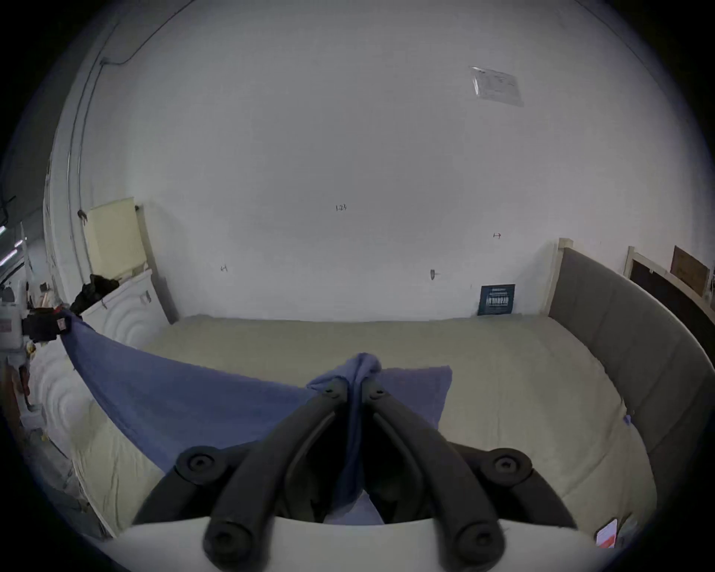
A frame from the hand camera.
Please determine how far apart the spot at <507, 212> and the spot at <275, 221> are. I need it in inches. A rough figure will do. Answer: 37
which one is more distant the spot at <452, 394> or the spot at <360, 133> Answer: spot at <360, 133>
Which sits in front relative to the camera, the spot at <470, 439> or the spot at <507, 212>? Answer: spot at <470, 439>
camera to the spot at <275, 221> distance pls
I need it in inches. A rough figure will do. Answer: 32
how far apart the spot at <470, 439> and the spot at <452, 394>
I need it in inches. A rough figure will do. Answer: 6
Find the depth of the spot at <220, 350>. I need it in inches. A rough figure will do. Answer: 29
